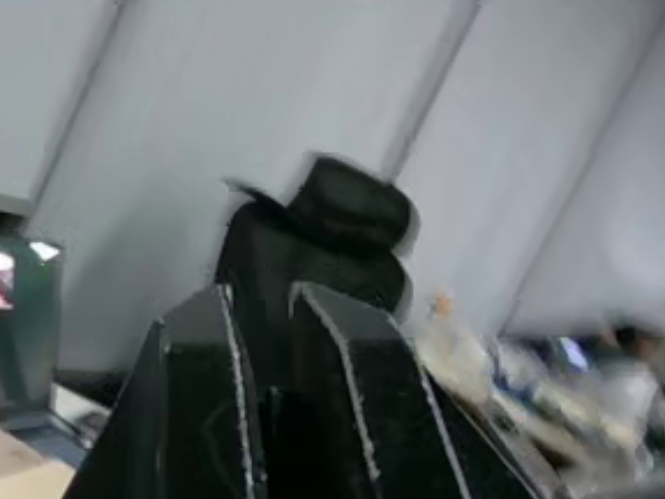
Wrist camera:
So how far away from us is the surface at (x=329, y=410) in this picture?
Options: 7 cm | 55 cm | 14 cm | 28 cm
7 cm
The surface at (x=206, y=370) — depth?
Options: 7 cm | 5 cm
7 cm
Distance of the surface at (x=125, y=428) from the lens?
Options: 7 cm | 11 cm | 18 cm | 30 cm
7 cm
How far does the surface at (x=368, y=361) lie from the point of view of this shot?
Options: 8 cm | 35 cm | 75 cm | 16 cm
8 cm
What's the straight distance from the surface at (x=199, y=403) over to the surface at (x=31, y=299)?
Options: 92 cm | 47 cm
92 cm
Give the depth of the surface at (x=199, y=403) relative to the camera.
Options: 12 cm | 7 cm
7 cm
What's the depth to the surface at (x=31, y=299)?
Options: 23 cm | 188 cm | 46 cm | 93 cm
93 cm
